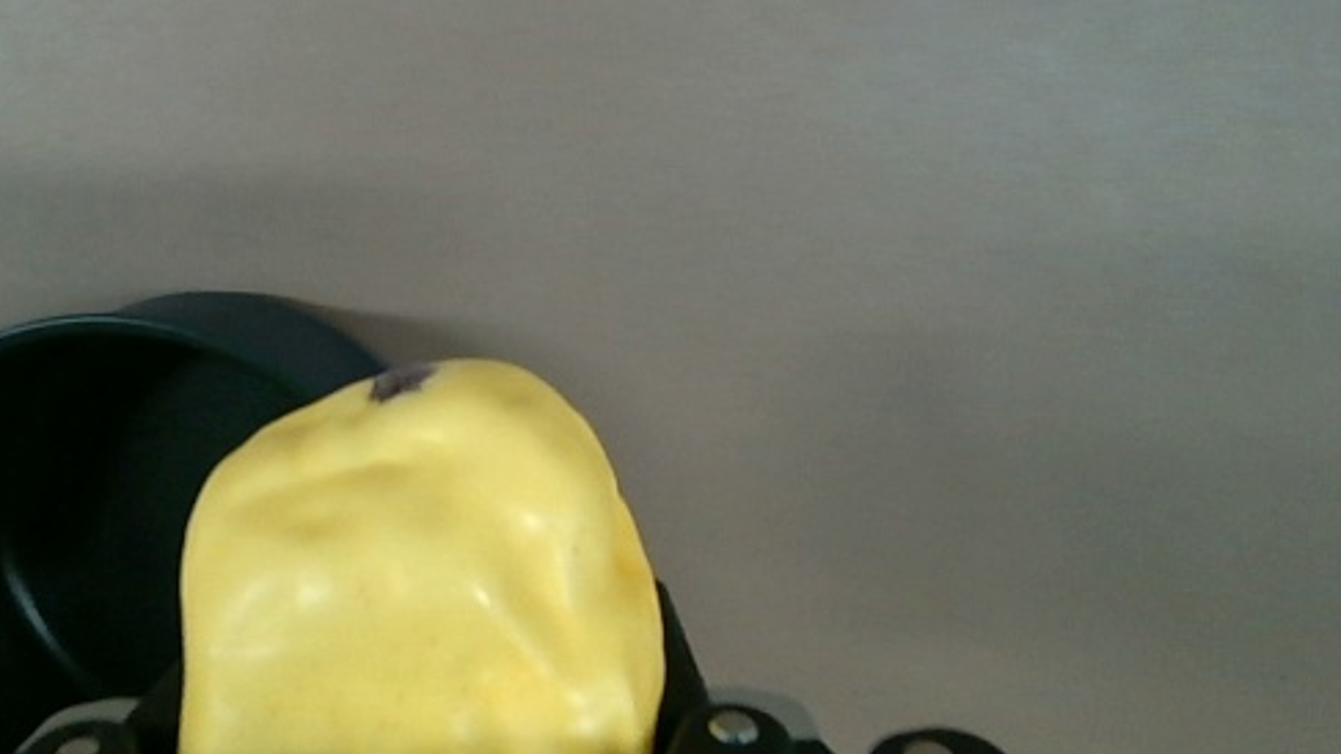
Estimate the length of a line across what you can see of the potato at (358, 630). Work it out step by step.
True size ≈ 5.7 cm
Edge pixels: (183, 630), (662, 630)
Apparent size = 662 - 183 = 479 px
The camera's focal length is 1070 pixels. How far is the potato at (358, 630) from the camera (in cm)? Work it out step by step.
Depth = focal length * true size / apparent size = 1070 * 5.7 / 479 = 12.7 cm
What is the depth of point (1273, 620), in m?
0.337
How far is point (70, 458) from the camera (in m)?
0.357
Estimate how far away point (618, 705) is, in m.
0.121
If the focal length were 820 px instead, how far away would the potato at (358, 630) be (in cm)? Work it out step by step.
Depth = focal length * true size / apparent size = 820 * 5.7 / 479 = 9.8 cm
